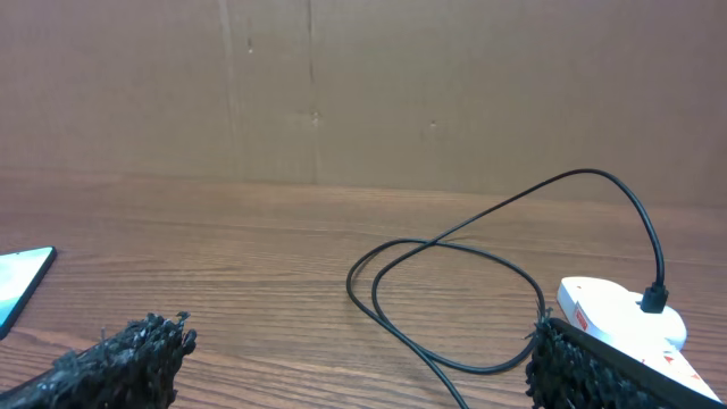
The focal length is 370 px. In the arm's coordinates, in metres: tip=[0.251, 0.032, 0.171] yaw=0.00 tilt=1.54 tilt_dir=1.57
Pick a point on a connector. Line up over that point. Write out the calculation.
Connector: at (654, 294)
Where the gripper would land: below the image
Gap right in the image: about 0.229 m
Gap up in the image: about 0.155 m
Image right, in the arm's axes = (cos(yaw), sin(yaw)) = (cos(0.00), sin(0.00)) = (1.000, 0.000)
Image up, in the arm's axes = (-sin(yaw), cos(yaw)) = (0.000, 1.000)
Move = gap right * image right + gap up * image up = 0.229 * (1.000, 0.000) + 0.155 * (0.000, 1.000) = (0.229, 0.155) m
Target = tip + move = (0.251, 0.032) + (0.229, 0.155) = (0.480, 0.187) m
Length of the move = sqrt(0.229^2 + 0.155^2) = 0.277 m
Lined up before moving (within 0.02 m)? 0.277 >= 0.02, so no
